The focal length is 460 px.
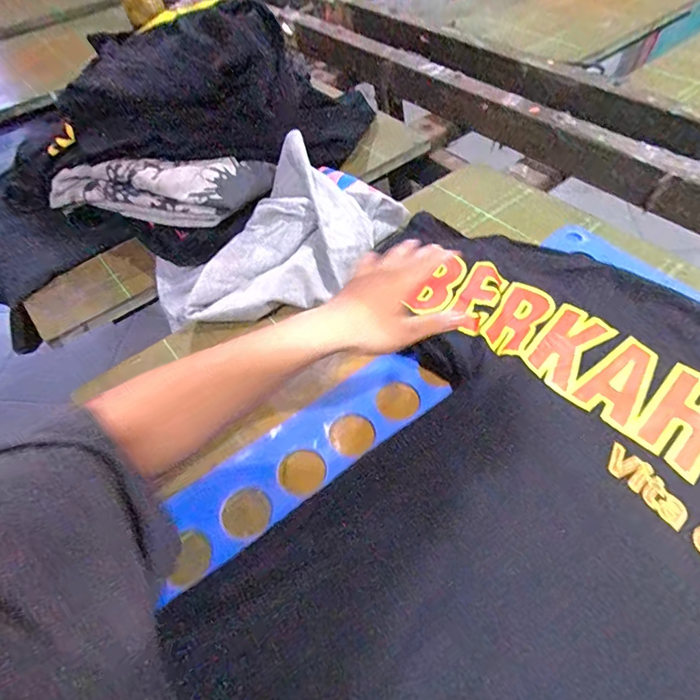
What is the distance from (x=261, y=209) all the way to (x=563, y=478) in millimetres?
393

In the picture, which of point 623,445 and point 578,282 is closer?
point 623,445

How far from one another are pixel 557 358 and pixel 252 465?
0.293m

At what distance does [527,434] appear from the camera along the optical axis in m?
0.386

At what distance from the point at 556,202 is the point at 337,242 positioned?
303 millimetres

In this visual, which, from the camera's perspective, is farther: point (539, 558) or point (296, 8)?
point (296, 8)

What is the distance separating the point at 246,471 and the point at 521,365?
0.262 m

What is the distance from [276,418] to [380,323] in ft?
0.459

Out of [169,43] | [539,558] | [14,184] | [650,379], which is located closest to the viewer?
[539,558]

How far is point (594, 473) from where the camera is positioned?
1.196 ft

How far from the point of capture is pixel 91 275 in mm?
572

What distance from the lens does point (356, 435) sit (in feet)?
1.355

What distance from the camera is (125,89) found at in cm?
56.3

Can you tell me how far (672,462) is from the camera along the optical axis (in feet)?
1.208

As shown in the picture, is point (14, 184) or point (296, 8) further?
point (296, 8)

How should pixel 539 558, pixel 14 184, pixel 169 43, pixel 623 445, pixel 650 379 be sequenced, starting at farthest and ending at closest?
pixel 14 184 → pixel 169 43 → pixel 650 379 → pixel 623 445 → pixel 539 558

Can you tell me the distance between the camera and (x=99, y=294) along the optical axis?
56.7 centimetres

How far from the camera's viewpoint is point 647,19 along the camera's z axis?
3.008 feet

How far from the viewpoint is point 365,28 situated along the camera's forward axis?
82.1cm

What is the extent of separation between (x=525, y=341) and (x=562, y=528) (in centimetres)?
17.0

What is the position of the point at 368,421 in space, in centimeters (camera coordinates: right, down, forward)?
(1.7, 6.4, 41.9)

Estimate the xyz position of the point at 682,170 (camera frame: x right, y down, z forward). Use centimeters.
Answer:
(39.3, -21.2, 54.8)

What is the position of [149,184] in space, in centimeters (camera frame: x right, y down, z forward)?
(-22.4, -18.4, 51.6)
